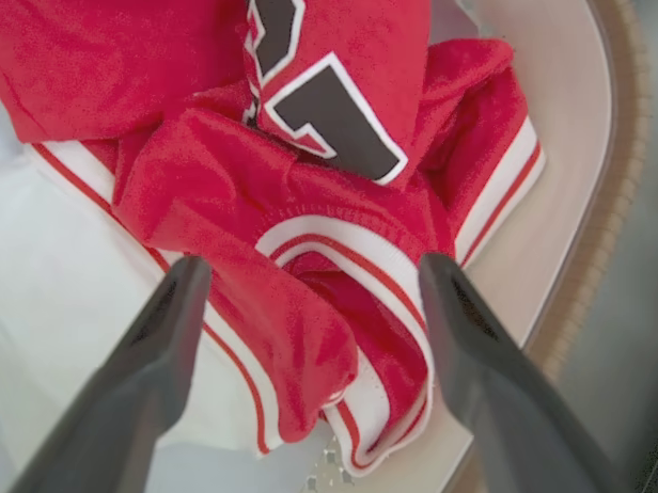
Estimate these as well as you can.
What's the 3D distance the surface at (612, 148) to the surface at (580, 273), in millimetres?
~43 mm.
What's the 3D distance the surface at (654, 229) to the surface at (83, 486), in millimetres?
~422 mm.
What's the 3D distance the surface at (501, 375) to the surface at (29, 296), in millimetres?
~199 mm.
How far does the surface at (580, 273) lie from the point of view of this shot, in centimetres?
~16.5 cm.
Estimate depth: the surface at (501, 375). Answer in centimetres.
~7.6 cm.
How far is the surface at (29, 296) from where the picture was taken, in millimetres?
~209 mm.
